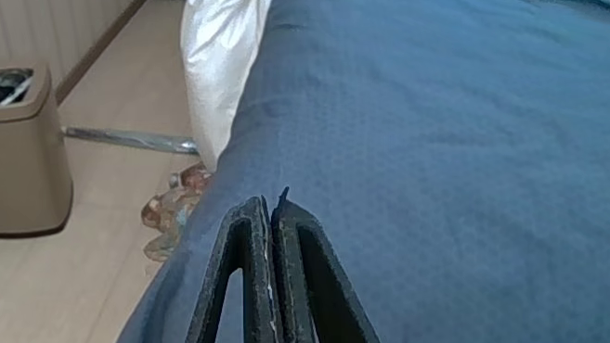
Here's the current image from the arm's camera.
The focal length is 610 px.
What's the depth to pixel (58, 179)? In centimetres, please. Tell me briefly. About 99.8 cm.
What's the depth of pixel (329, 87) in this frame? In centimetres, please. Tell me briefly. It's roughly 43.2 cm from the lens.
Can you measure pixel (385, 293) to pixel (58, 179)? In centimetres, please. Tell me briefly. Just about 82.5 cm.
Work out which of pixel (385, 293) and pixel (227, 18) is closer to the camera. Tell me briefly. Pixel (385, 293).
